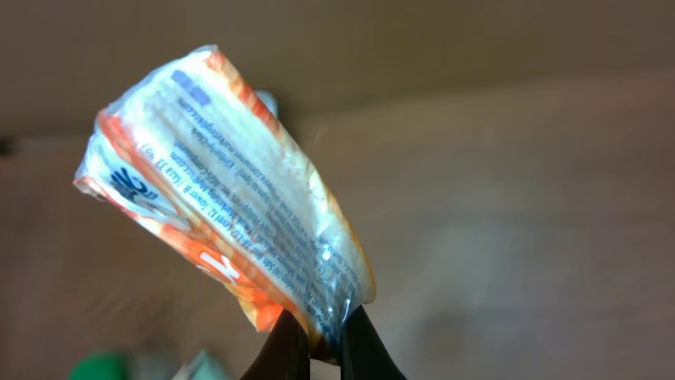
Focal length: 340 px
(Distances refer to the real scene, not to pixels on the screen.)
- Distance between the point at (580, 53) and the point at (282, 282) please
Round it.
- ~40 centimetres
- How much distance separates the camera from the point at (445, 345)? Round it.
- Close to 34 centimetres.
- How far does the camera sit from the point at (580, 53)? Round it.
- About 34 centimetres.
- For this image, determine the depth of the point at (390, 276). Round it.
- Looks like 38 centimetres.
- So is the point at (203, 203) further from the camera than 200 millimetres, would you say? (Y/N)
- N.
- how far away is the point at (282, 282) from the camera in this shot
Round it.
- The point at (282, 282) sits about 8 centimetres away.
